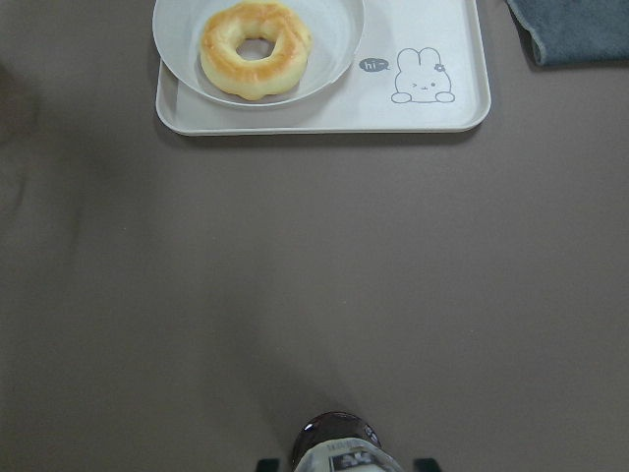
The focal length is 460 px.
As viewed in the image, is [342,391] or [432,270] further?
[432,270]

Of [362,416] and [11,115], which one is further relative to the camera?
[11,115]

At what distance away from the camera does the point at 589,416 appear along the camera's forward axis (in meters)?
0.342

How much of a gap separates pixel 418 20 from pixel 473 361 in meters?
0.331

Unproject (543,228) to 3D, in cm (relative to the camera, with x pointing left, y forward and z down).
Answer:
(-19.4, 38.9, -0.9)

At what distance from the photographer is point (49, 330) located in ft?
1.198

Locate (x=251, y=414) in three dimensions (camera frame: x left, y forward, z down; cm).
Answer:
(4.8, 34.5, 13.2)

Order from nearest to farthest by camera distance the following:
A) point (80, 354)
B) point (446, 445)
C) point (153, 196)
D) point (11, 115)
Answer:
point (446, 445) → point (80, 354) → point (153, 196) → point (11, 115)

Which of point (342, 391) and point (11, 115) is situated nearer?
point (342, 391)

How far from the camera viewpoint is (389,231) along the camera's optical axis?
38.9 centimetres

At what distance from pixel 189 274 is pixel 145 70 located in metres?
0.211

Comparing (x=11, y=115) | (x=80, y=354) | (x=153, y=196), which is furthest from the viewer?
(x=11, y=115)

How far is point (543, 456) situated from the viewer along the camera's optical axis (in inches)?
13.15

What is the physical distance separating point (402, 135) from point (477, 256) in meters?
0.128

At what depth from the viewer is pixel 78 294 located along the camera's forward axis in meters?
0.374

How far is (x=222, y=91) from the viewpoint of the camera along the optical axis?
42.4 cm

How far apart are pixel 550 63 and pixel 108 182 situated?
425 mm

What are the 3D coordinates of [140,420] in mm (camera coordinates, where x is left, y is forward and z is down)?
(132, 344, 137)

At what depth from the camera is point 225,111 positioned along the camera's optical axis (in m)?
0.423

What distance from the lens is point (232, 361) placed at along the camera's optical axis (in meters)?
0.357

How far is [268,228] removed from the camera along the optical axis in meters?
0.391

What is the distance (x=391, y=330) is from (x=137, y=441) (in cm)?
20.9

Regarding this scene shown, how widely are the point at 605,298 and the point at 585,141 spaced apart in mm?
145
